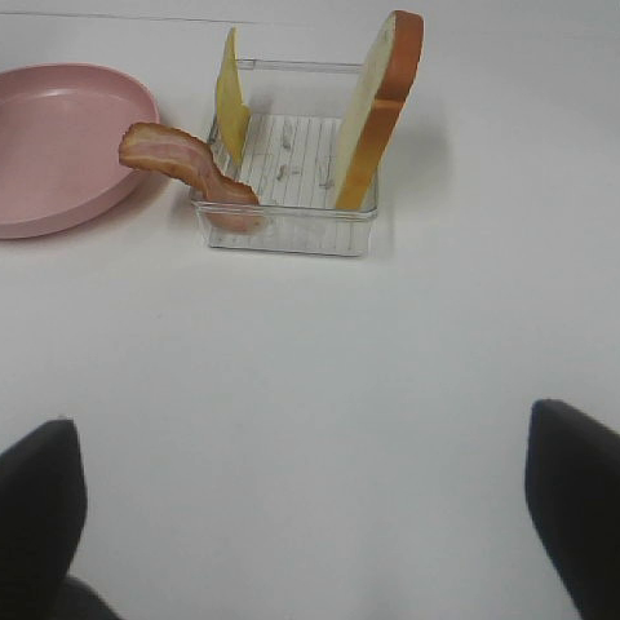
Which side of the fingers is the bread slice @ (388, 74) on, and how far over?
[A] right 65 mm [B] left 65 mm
A
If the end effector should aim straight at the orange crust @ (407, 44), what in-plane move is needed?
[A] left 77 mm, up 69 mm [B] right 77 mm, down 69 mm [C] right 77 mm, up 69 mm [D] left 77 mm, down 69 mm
C
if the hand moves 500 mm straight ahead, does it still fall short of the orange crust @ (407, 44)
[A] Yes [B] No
B
